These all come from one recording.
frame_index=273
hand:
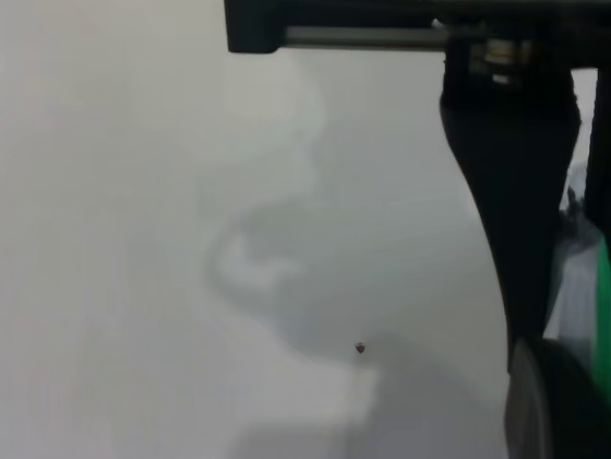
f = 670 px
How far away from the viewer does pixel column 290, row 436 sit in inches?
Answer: 11.6 inches
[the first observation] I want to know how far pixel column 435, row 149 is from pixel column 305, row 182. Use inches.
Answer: 2.7 inches
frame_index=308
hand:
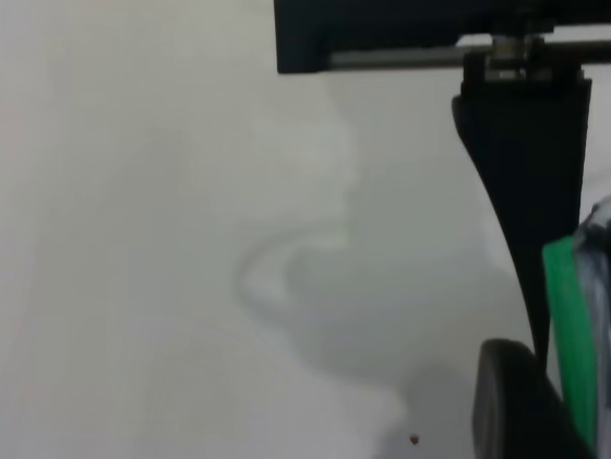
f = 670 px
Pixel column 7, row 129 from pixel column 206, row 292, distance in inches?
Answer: 6.3 inches
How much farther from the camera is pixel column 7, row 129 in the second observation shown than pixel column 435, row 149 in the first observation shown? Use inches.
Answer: 2.2 inches
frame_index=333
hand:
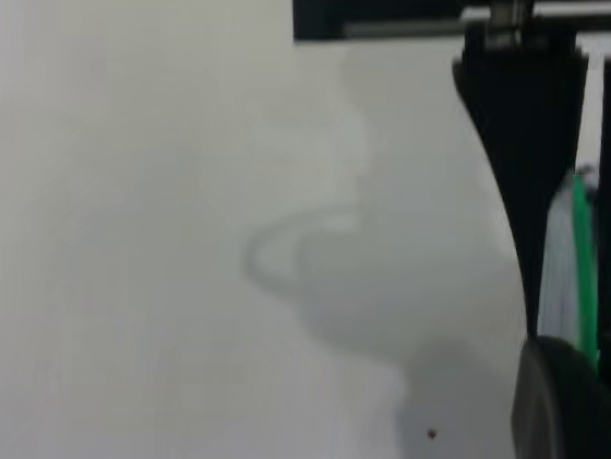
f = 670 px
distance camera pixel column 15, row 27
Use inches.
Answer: 17.4 inches
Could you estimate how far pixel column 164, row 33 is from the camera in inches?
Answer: 17.0 inches
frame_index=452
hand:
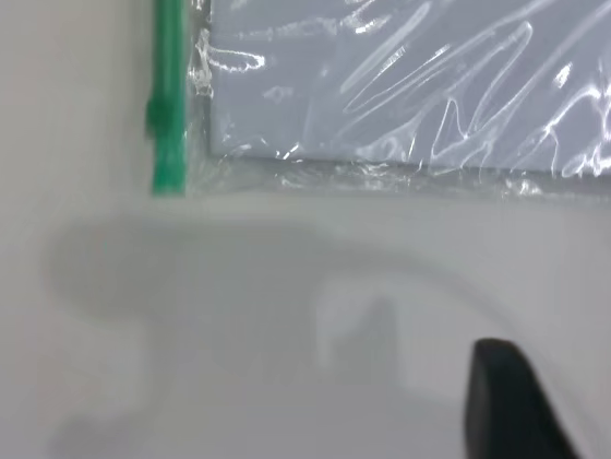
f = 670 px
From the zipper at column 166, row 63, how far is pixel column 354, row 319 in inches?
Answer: 4.4 inches
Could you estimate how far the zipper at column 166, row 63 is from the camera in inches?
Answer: 9.1 inches
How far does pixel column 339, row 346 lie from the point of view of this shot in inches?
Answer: 9.7 inches
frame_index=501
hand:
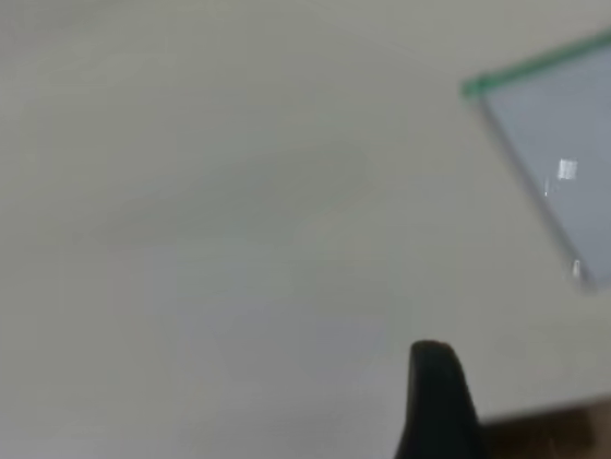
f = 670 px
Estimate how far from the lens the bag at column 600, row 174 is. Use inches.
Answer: 24.3 inches
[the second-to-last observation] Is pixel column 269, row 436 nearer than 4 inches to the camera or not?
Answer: no
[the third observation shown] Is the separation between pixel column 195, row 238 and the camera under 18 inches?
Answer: yes
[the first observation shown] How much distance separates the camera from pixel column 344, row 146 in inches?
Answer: 13.4 inches
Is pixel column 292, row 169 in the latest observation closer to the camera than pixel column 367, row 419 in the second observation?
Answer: no
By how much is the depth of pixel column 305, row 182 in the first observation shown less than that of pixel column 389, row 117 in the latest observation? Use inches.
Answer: 12.4 inches
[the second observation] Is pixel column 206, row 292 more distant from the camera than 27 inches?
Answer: no
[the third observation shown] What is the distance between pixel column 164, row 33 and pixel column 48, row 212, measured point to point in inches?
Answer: 5.4 inches
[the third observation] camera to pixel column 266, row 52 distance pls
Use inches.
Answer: 16.5 inches
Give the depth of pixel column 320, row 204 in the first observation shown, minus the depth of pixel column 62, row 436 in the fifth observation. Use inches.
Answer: -8.8 inches
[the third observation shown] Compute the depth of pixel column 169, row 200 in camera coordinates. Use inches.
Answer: 14.9 inches
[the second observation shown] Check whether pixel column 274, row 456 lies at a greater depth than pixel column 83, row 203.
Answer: no
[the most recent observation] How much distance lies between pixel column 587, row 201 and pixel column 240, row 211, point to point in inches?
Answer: 12.5 inches
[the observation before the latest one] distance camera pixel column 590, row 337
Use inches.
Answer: 10.4 inches
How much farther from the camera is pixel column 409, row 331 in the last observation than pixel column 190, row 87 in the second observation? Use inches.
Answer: 6.6 inches
